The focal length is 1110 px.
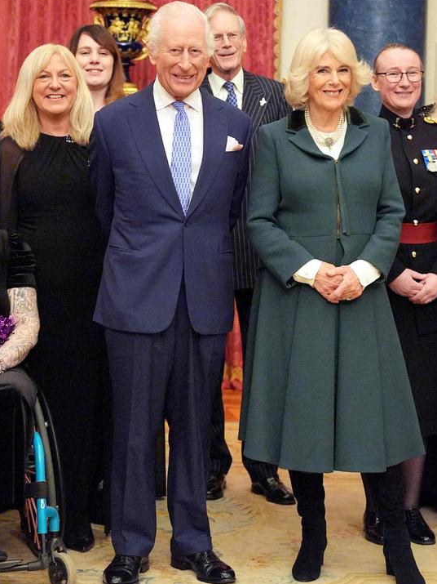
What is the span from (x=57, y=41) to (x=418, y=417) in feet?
11.3

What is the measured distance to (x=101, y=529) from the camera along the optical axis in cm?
382

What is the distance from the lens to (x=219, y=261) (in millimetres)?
3288

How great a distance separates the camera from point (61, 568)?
319 centimetres

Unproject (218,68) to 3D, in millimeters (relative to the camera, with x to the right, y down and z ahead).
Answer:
(2, -837, 4148)

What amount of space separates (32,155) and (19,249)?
0.33 meters

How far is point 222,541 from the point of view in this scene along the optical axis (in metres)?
3.72

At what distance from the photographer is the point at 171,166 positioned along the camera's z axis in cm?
325

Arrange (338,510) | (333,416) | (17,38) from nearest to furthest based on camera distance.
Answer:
(333,416) → (338,510) → (17,38)

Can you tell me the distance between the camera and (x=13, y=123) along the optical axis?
11.7 feet

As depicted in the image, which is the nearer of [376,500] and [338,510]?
[376,500]

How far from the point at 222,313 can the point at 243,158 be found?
1.62 feet

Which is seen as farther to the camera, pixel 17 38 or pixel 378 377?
pixel 17 38

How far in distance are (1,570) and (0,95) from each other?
12.0ft

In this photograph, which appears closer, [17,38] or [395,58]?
[395,58]

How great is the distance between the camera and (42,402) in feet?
11.0

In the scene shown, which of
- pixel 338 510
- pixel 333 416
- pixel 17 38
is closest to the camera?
pixel 333 416

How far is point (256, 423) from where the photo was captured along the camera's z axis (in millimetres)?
3281

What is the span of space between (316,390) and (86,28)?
1.69m

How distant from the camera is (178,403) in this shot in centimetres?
333

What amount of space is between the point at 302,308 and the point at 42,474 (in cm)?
88

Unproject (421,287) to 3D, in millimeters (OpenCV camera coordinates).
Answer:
(662, -16, 3620)

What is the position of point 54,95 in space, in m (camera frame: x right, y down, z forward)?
(-0.53, -0.63, 3.57)
